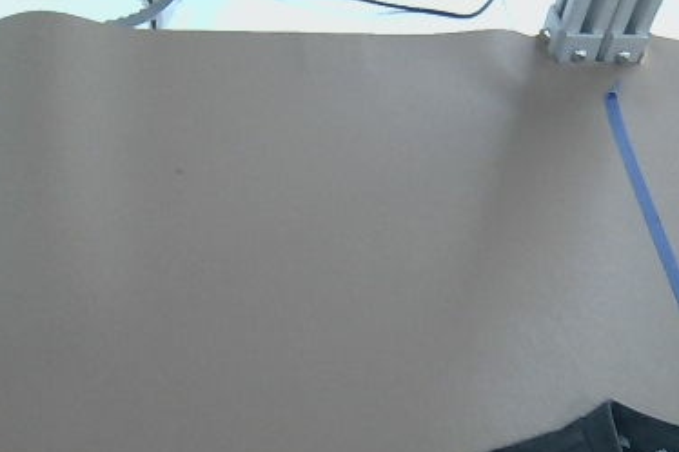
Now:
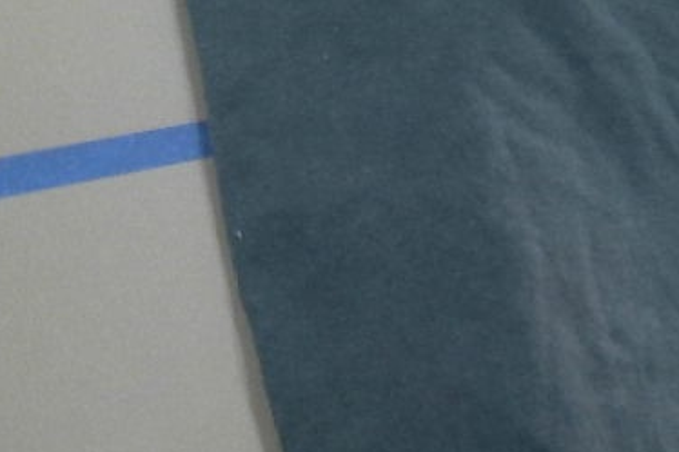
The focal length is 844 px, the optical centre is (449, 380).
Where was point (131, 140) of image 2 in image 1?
out of view
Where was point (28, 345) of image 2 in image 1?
out of view
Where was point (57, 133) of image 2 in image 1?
out of view
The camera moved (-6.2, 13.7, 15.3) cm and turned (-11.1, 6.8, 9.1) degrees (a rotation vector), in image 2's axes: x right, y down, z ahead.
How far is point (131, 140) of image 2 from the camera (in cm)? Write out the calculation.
Match in image 1: out of view, so can't triangulate
Depth by eye ≈ 19.3 cm
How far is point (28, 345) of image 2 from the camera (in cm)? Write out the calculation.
Match in image 1: out of view, so can't triangulate
Depth by eye ≈ 17.1 cm
